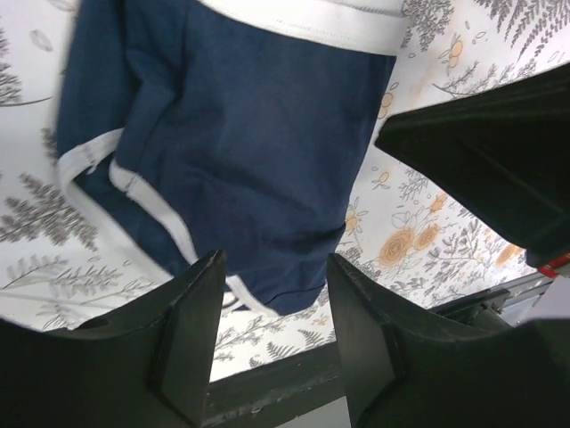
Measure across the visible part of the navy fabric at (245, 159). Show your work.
True size ≈ 15.1 cm
Opposite edges: (60, 106), (350, 189)
Size in pixels = √((350 - 60)² + (189 - 106)²) = 302 px
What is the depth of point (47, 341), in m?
0.040
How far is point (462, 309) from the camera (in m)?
0.491
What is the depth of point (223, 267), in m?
0.146
